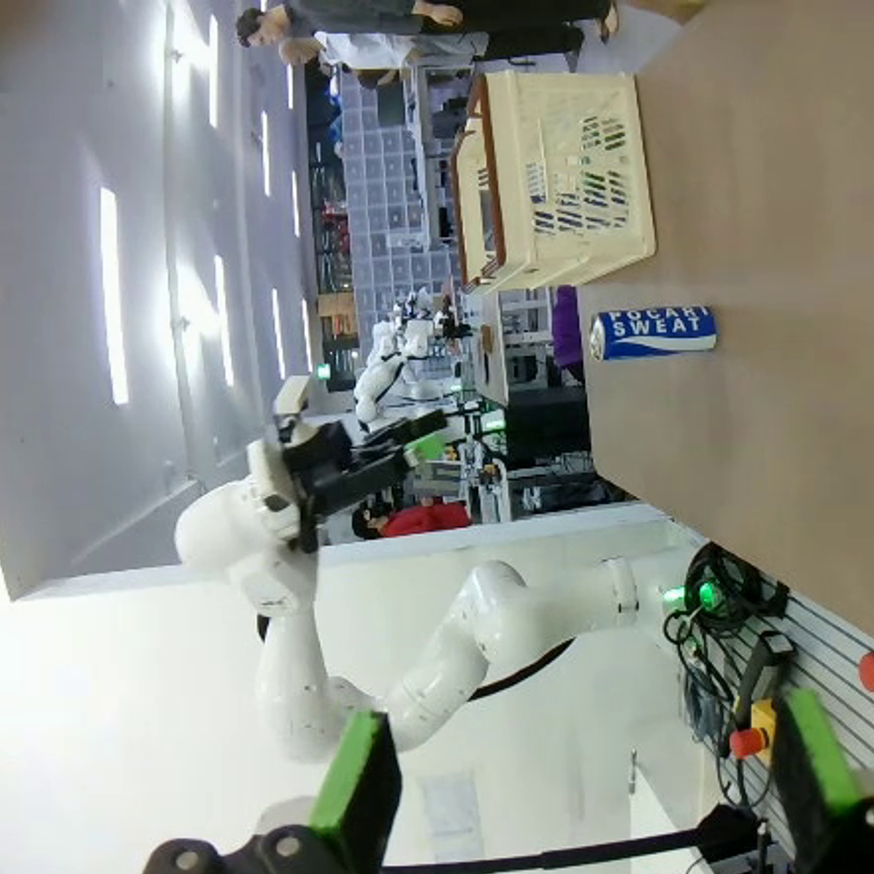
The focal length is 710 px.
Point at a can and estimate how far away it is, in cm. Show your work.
Position in the image: (651, 333)
Edges: (590, 338), (717, 328)
Size in pixels = sqrt((717 - 590)**2 + (338 - 328)**2) = 127 px
Real size ~ 13.9 cm
Depth = focal length * real size / size in pixels = 710 * 13.9 / 127 = 77.7 cm
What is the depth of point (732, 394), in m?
0.736
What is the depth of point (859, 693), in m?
0.752
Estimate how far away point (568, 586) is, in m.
1.119
